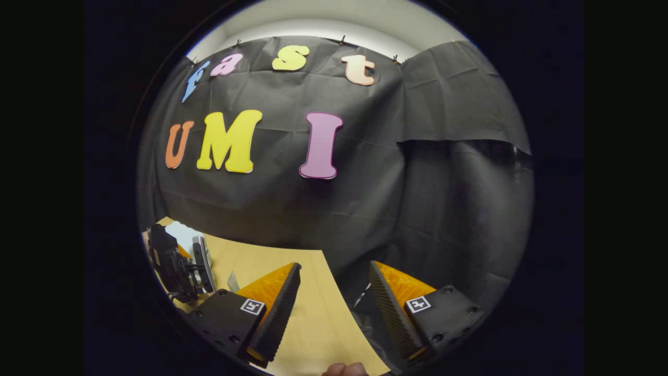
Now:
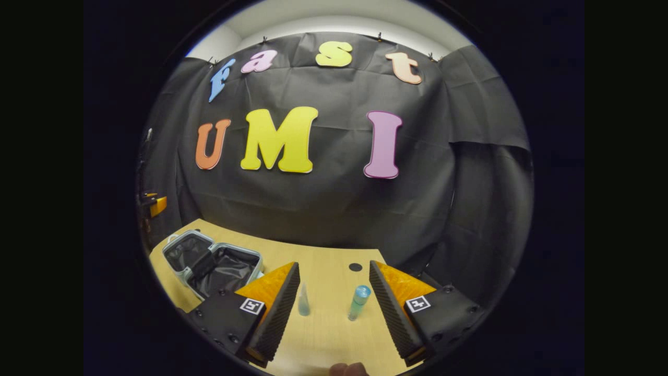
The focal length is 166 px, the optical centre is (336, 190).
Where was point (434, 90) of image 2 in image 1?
[388, 90]
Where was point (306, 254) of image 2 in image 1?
[249, 252]
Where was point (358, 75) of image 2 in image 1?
[308, 78]
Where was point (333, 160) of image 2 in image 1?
[271, 160]
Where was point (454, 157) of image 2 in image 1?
[404, 157]
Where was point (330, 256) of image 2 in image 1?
[272, 255]
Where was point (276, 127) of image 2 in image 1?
[226, 129]
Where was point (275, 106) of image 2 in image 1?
[228, 109]
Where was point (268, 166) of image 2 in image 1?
[217, 166]
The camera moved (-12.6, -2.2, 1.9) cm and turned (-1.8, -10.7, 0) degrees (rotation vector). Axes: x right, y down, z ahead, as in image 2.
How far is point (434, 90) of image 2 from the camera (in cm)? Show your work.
Match in image 1: (388, 90)
Lens distortion: too large to triangulate
Depth ≈ 65.3 cm
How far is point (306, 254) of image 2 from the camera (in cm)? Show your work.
Match in image 1: (249, 252)
Lens distortion: too large to triangulate
Depth ≈ 63.1 cm
